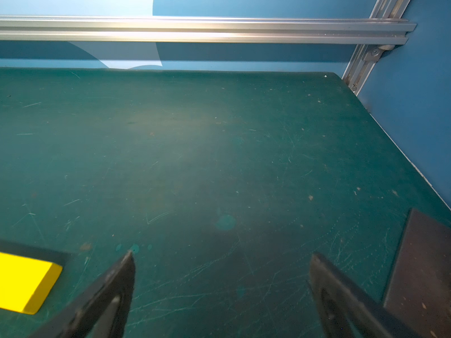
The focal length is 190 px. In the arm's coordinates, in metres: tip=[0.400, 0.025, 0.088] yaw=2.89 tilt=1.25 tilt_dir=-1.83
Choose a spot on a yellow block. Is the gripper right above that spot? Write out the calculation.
Yellow block: pixel (9, 282)
Spot straight below the gripper: (217, 304)
Offset right in the image ~ -0.161 m
Offset up in the image ~ 0.009 m
Image right, in the arm's axes = (cos(yaw), sin(yaw)) = (cos(2.89), sin(2.89)) = (-0.969, 0.249)
Image up, in the arm's axes = (-sin(yaw), cos(yaw)) = (-0.249, -0.969)
Move = offset right * image right + offset up * image up = -0.161 * (-0.969, 0.249) + 0.009 * (-0.249, -0.969) = (0.154, -0.049) m
New position = tip + move = (0.400, 0.025) + (0.154, -0.049) = (0.554, -0.024) m
Distance to move = sqrt(0.154**2 + (-0.049)**2) = 0.162 m
Lined up (within 0.02 m)? 0.162 >= 0.02, so no
